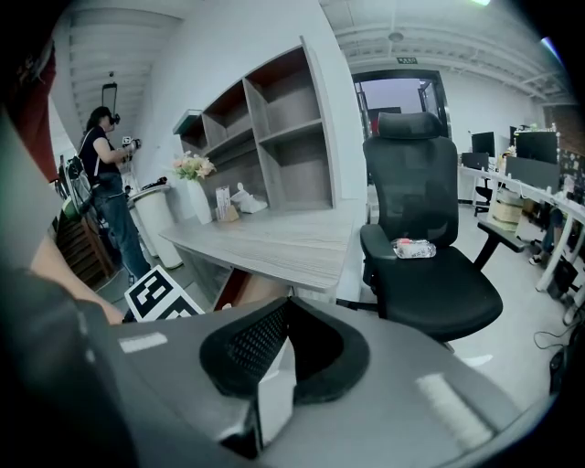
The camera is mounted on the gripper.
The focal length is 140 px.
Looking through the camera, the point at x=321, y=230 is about 306 millimetres away.
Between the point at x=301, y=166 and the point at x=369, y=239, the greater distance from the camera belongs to the point at x=301, y=166.
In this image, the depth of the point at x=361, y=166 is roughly 443 millimetres.
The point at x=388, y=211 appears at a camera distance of 599 millimetres.
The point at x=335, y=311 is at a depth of 81 millimetres.
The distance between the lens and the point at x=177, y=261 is 1081 millimetres.
